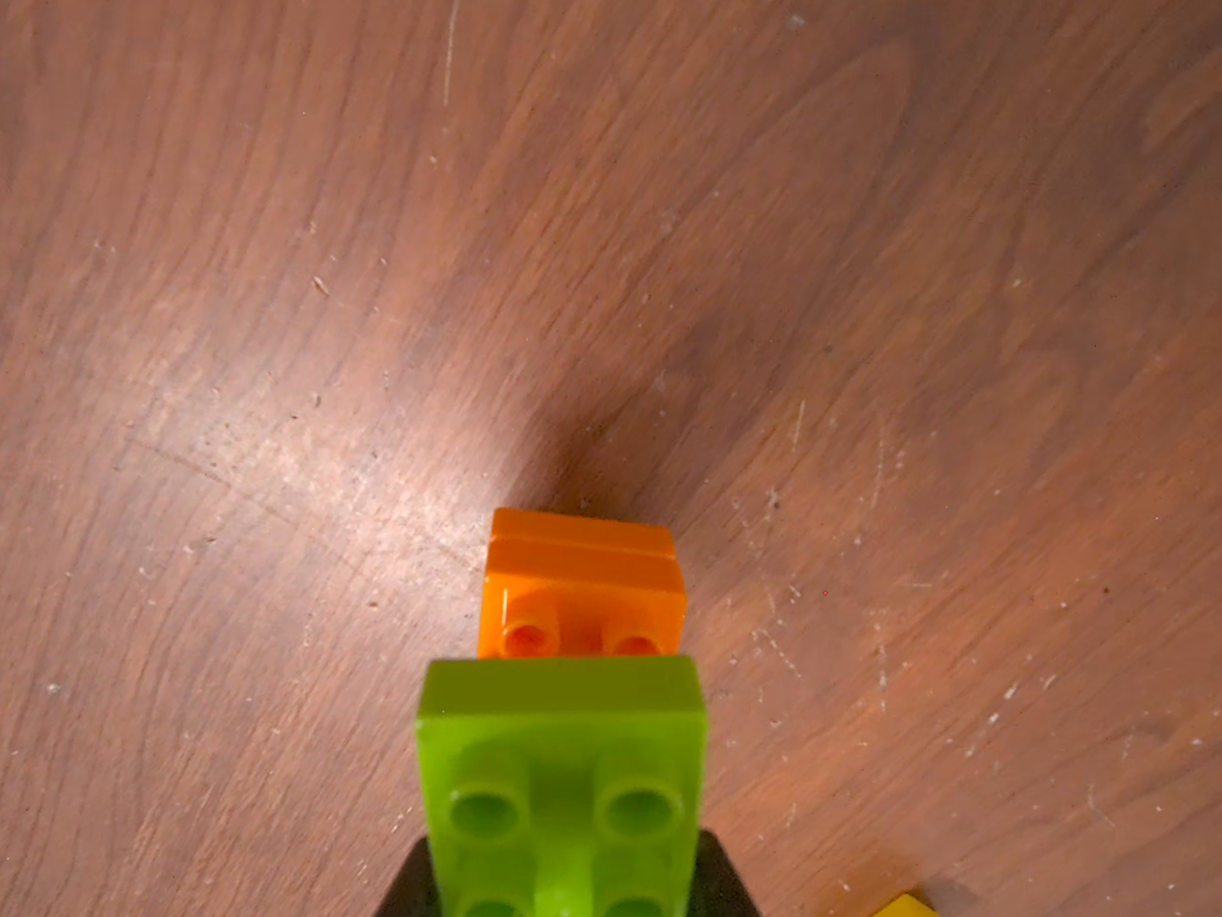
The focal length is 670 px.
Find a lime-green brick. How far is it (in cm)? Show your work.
Position in the image: (562, 748)
Edge pixels: (438, 880), (691, 874)
Apparent size = sqrt((691 - 438)^2 + (880 - 874)^2) = 253 px
True size ≈ 3.1 cm
Depth = focal length * true size / apparent size = 670 * 3.1 / 253 = 8.2 cm
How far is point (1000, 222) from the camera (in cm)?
12.2
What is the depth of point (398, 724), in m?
0.167
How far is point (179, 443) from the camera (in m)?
0.136
